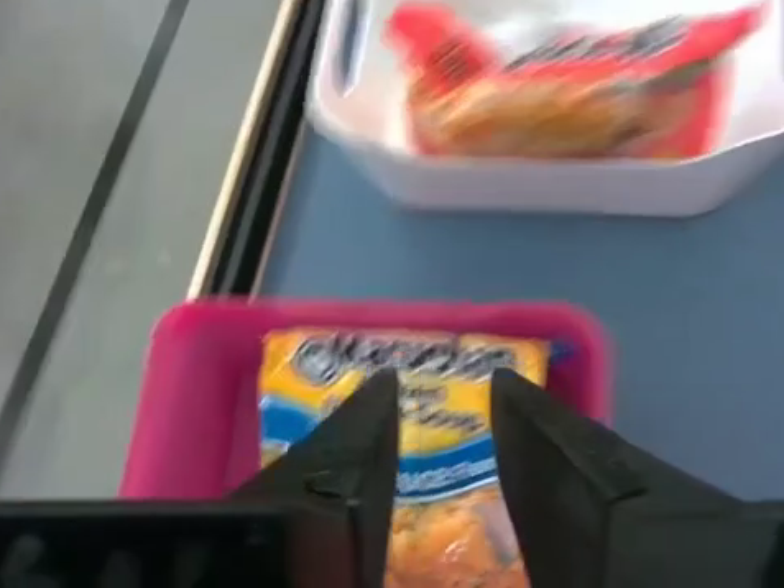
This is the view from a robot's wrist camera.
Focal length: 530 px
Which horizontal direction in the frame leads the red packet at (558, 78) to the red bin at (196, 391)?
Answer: left
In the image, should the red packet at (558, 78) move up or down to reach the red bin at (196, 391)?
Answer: down
